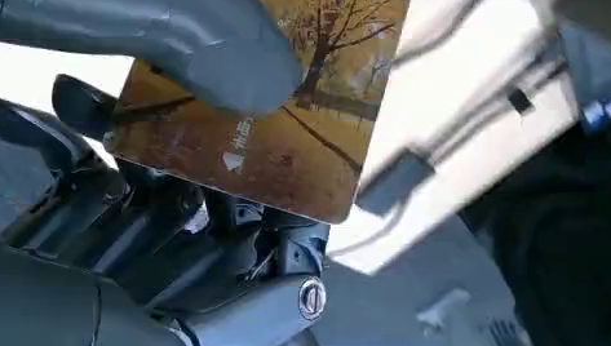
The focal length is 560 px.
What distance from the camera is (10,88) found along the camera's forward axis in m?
0.256

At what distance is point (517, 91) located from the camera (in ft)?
1.634

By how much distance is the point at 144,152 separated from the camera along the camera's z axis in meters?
0.118

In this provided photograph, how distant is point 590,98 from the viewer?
55.9 cm

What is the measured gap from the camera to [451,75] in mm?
446

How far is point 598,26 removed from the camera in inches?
15.35

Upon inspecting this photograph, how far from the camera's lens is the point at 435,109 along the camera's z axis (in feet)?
1.550

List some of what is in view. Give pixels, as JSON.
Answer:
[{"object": "card", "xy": [300, 47]}]
